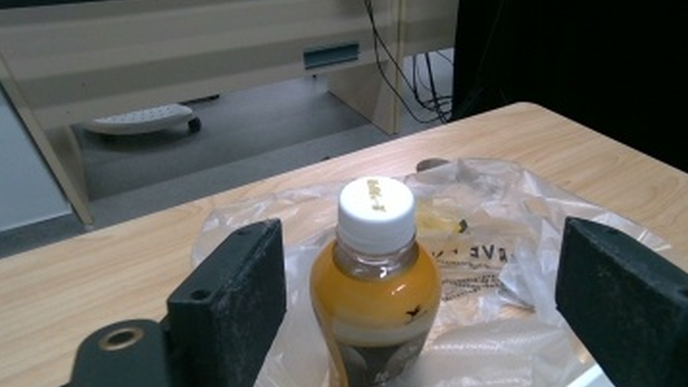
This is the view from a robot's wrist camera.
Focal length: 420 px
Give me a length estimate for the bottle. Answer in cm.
8.4 centimetres
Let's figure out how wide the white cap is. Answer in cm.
2.8 centimetres
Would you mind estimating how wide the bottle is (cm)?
5.5 centimetres
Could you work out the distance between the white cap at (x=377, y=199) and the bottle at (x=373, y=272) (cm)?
2.9 centimetres
